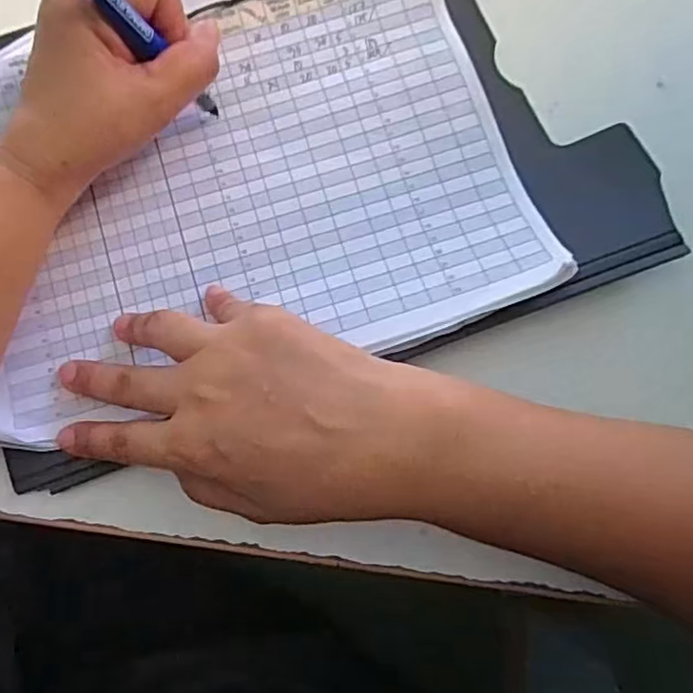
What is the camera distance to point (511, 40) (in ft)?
1.141

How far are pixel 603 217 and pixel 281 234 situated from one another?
0.155 m

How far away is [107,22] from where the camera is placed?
0.248 metres

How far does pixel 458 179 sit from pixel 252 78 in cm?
12.3

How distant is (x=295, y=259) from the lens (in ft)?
1.042

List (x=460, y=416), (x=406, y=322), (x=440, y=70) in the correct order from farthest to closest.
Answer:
1. (x=440, y=70)
2. (x=406, y=322)
3. (x=460, y=416)

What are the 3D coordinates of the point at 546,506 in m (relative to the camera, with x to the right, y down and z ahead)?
(0.068, 0.056, 0.242)

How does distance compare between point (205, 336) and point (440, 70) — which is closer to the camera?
point (205, 336)

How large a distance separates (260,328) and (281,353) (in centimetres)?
1.4

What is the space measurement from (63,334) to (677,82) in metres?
0.342

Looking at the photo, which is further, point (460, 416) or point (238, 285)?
point (238, 285)

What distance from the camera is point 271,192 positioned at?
32.1cm

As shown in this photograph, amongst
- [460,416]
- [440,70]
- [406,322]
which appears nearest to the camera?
[460,416]

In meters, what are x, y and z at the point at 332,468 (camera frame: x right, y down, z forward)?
(-0.008, 0.045, 0.243)

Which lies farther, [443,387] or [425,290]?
[425,290]

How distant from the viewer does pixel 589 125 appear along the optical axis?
34.0cm

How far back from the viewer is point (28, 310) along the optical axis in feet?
0.974

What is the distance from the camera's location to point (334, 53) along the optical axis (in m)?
0.336

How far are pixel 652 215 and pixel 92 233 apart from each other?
277mm

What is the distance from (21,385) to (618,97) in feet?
1.122

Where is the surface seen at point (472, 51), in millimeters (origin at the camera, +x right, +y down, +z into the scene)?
(64, -158, 342)

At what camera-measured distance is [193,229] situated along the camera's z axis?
12.36 inches

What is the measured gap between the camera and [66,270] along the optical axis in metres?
0.302
